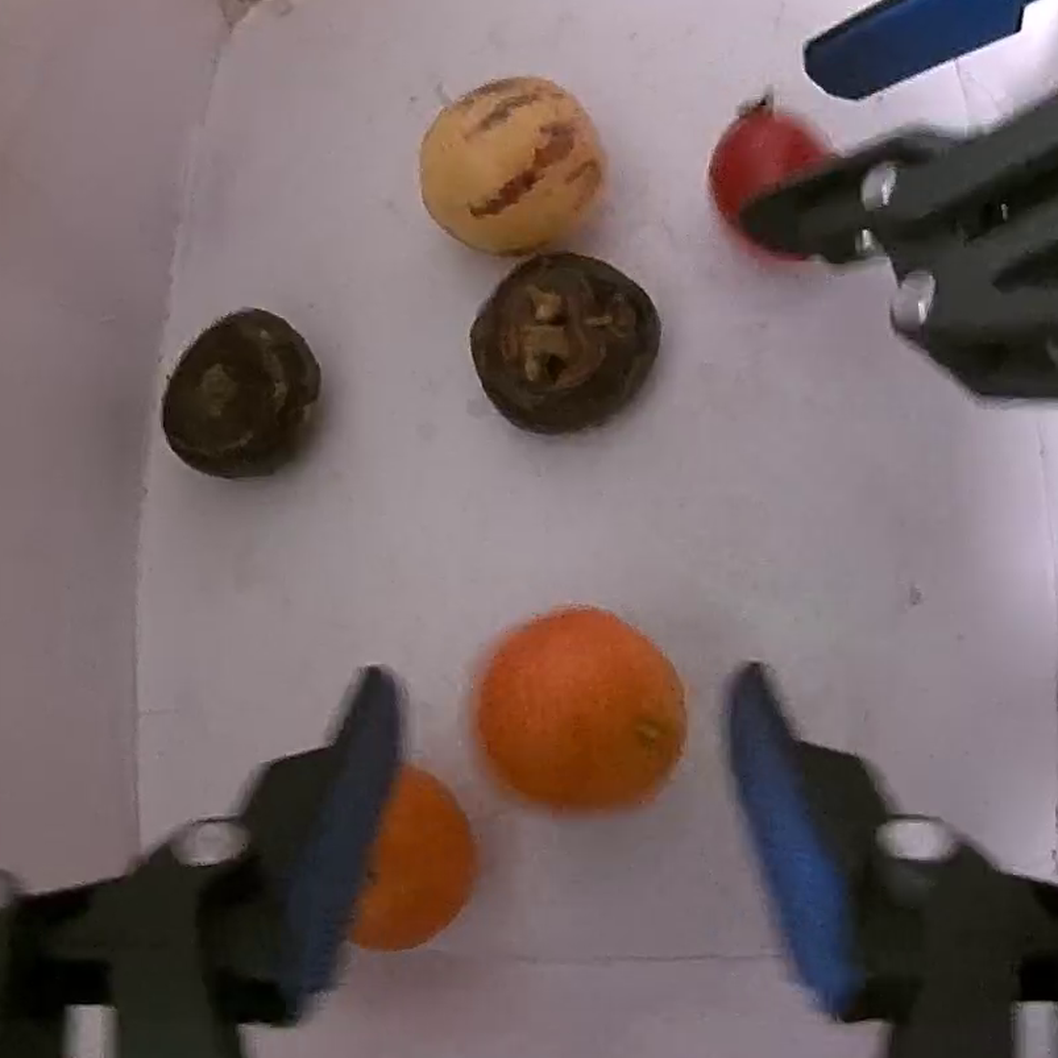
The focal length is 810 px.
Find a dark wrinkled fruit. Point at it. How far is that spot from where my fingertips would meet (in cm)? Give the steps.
Where the fingertips would meet: at (563, 696), depth: about 13.1 cm
Dark wrinkled fruit: at (567, 336), depth: about 16.0 cm
Ahead = object depth - fingertip depth = 16.0 - 13.1 = 2.9 cm
Right of the fingertips: about 0.1 cm
Down from the fingertips: about -6.4 cm
Total distance = sqrt(ahead^2 + right^2 + down^2) = sqrt(2.9^2 + 0.1^2 + (-6.4)^2) = 7.0 cm
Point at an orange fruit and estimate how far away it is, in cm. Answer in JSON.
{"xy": [398, 908], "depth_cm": 12.6}
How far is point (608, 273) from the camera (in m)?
0.165
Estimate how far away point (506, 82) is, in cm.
15.8
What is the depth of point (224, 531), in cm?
17.8
